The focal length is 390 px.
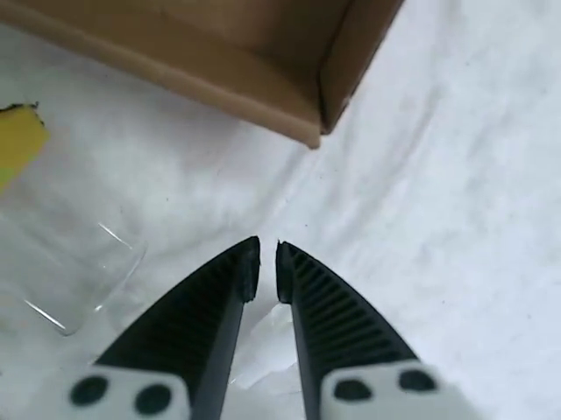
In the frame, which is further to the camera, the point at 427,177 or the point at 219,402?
the point at 427,177

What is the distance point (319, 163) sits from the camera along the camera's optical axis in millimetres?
141

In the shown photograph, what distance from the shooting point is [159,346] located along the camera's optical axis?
8.7cm

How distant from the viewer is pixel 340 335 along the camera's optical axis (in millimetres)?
93

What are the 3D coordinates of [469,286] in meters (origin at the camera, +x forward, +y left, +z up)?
(0.162, -0.074, -0.031)

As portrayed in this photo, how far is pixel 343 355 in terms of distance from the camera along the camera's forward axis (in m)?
0.087

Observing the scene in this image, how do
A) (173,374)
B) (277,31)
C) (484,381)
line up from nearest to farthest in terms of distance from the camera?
(173,374), (277,31), (484,381)

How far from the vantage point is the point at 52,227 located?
15.7 cm

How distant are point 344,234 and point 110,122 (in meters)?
0.094

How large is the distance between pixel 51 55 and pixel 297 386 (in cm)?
17.1

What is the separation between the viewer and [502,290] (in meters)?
0.163

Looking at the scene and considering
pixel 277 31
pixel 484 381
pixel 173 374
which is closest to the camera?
pixel 173 374

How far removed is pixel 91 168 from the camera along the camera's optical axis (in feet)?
0.477

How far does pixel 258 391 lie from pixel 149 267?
0.274 feet

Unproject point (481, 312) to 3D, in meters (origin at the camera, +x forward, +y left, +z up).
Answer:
(0.168, -0.082, -0.043)

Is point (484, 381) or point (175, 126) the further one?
point (484, 381)

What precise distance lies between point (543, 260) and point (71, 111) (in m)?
0.184

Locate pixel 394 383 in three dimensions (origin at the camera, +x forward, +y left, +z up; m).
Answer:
(0.075, -0.020, -0.033)

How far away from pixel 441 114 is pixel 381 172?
2.7 centimetres

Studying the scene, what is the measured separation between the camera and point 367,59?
0.261ft

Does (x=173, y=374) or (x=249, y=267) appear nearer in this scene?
(x=173, y=374)

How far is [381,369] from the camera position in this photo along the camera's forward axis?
0.260ft

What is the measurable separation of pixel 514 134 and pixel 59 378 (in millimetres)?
146
